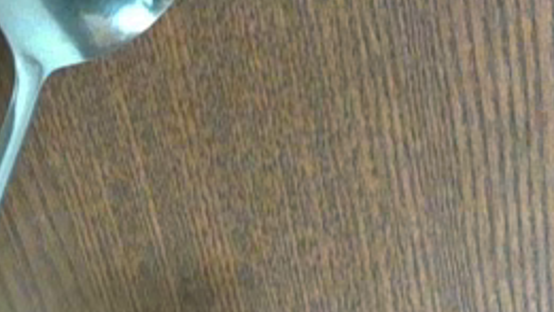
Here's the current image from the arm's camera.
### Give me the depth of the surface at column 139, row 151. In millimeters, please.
The camera is 146 mm from the surface at column 139, row 151.

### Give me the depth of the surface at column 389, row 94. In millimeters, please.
The camera is 139 mm from the surface at column 389, row 94.

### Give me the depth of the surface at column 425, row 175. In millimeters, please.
The camera is 146 mm from the surface at column 425, row 175.

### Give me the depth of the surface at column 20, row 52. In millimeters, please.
The camera is 132 mm from the surface at column 20, row 52.

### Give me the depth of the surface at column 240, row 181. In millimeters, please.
The camera is 148 mm from the surface at column 240, row 181.

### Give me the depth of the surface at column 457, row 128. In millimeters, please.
The camera is 141 mm from the surface at column 457, row 128.

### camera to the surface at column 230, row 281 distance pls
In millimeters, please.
Close to 158 mm.

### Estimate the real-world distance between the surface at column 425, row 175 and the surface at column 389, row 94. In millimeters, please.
That's roughly 18 mm.

